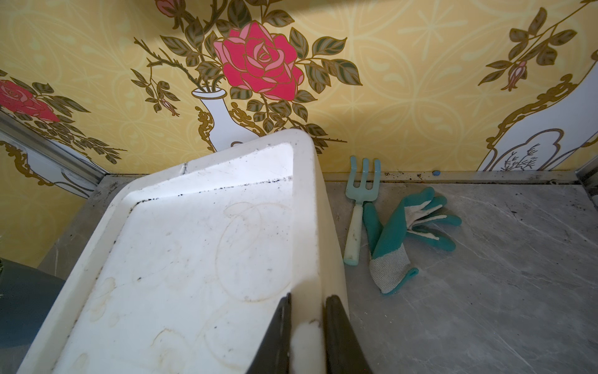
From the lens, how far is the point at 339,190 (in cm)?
43.6

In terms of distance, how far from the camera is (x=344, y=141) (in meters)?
0.39

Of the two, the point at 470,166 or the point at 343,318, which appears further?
the point at 470,166

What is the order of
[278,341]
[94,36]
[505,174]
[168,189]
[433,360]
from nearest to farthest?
[278,341] → [168,189] → [433,360] → [94,36] → [505,174]

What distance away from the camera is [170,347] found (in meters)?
0.13

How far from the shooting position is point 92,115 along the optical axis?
45.1cm

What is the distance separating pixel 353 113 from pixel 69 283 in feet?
1.25

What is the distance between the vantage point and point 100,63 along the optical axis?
1.136ft

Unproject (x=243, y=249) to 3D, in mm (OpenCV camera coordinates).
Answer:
(-42, 40, 145)

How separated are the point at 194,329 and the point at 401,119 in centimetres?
36.9

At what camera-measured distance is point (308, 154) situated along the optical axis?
137mm

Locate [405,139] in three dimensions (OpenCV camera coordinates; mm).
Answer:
(182, -80, 378)

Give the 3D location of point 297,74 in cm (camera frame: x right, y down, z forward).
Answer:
(-0.9, -15.6, 31.1)

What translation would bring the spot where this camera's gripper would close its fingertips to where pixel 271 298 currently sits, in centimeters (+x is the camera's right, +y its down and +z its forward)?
(-1.9, 0.9, 2.5)

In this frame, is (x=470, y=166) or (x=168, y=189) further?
(x=470, y=166)

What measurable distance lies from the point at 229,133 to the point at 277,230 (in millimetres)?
342

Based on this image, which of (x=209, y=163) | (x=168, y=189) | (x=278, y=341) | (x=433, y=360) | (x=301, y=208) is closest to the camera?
(x=278, y=341)

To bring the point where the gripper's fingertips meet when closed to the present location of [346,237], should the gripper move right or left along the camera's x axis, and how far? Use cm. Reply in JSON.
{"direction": "right", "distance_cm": 7.5}

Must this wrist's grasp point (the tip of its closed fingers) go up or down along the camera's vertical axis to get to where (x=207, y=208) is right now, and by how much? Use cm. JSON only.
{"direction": "up", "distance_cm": 3.4}

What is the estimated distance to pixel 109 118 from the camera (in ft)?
1.48

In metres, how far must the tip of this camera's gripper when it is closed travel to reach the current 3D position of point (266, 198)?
0.08

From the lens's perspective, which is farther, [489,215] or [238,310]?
[489,215]

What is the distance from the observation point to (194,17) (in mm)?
268

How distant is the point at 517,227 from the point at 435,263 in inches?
5.56

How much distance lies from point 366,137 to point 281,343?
0.36 metres

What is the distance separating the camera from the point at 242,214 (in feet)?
0.53

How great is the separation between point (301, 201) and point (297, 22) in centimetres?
24.5
